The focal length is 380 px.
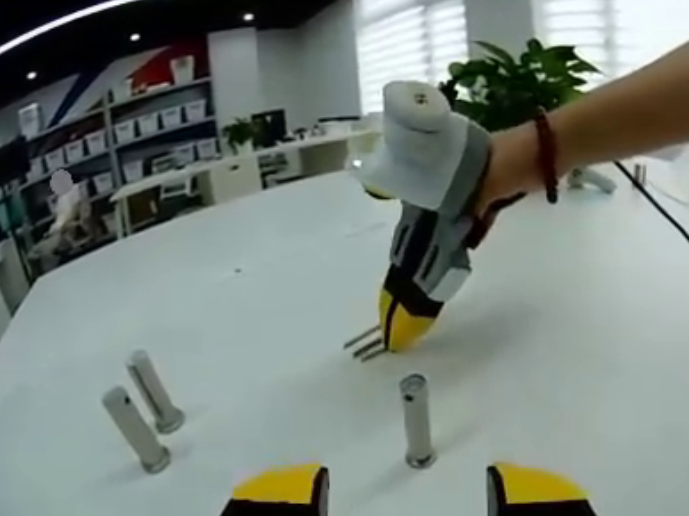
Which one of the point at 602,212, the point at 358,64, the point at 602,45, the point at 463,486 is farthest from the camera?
the point at 358,64

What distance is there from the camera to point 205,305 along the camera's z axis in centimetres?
44.5

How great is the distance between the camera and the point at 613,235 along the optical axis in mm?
473

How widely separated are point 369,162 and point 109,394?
0.220 metres

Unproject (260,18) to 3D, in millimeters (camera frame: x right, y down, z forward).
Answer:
(-1314, -3437, 4533)

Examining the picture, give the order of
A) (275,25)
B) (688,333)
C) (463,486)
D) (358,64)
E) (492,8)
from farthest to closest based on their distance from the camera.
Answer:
(275,25) → (358,64) → (492,8) → (688,333) → (463,486)

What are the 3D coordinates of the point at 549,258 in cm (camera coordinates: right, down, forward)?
(25.4, -0.4, 42.3)

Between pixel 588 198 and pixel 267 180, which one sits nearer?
pixel 588 198

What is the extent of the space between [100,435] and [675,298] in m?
0.589

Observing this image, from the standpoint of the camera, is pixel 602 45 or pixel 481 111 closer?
pixel 481 111

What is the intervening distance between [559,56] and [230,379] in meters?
0.849

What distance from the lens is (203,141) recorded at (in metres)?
4.643

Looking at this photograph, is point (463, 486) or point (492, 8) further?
point (492, 8)

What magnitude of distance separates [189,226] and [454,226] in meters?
0.777

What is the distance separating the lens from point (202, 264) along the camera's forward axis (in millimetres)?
587

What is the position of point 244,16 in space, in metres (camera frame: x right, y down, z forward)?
(-1.473, -3.305, 4.272)

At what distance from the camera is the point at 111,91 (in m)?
3.910

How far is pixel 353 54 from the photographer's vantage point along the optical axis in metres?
4.003

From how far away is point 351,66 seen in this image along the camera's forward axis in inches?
160.96

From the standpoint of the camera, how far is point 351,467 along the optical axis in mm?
202

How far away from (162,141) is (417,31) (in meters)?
3.334

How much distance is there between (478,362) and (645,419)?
5.45 inches

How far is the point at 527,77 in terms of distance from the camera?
0.710m
